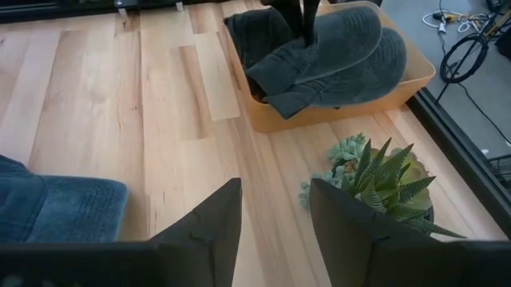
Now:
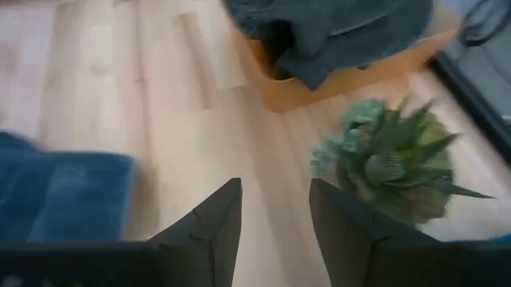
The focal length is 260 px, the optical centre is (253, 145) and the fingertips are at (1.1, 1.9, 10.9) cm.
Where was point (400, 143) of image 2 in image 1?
[382, 183]
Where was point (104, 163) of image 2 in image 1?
[97, 190]
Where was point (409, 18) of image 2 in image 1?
[378, 73]
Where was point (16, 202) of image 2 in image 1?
[3, 228]
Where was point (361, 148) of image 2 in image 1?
[346, 185]
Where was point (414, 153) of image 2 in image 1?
[395, 193]
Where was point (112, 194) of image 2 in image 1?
[104, 220]
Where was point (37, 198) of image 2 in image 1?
[26, 223]
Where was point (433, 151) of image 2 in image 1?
[412, 191]
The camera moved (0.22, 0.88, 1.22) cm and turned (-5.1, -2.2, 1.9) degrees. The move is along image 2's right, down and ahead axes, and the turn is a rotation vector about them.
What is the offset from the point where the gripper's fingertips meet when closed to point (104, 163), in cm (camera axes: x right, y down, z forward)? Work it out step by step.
In image 1: (97, 190)
Lens distortion: small
Without the rotation = (97, 190) rotated by (5.1, 2.2, -1.9) degrees = (113, 171)
Disparity in x = 113 - 104 = 9 px, too small to triangulate
Estimated depth ≈ 26.1 cm
Right of the camera ≈ -15.1 cm
Down from the camera ≈ 1.9 cm
From the fingertips = (right, down, depth) - fingertips = (-15.1, 1.9, 26.1) - (1.1, 1.9, 10.9) = (-16.2, 0.0, 15.2) cm
Between the fingers? no
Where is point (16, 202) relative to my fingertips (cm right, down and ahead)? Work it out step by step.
In image 1: (3, 228)
Lens distortion: small
Without the rotation = (3, 228) rotated by (5.1, 2.2, -1.9) degrees = (30, 208)
Disparity in x = 30 - 16 = 14 px
Pixels from centre = 30 - 253 = -223 px
Depth = (focal length × move right - pixels from centre × move ahead) / disparity = (260 × 0.22 - (-223) × 1.22) / 14 = (57.2 - (-272.06)) / 14 = 329.26 / 14 = 23.5 cm
Right of the camera ≈ -21.7 cm
Down from the camera ≈ 5.3 cm
From the fingertips = (right, down, depth) - fingertips = (-21.7, 5.3, 23.5) - (1.1, 1.9, 10.9) = (-22.8, 3.4, 12.6) cm
Between the fingers? no
